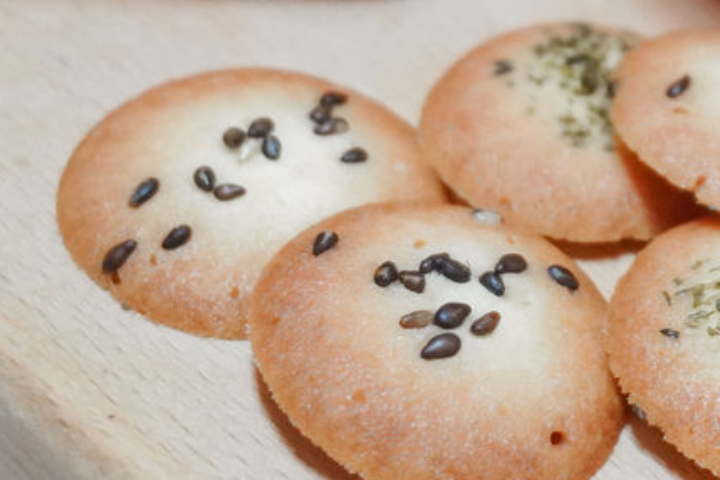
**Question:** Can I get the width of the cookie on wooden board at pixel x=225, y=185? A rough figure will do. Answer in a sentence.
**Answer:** In reality, the cookie on wooden board at pixel x=225, y=185 is 4 cm wide.

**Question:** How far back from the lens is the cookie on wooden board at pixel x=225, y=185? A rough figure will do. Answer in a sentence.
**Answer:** The camera sees the cookie on wooden board at pixel x=225, y=185 at a depth of 27 cm.

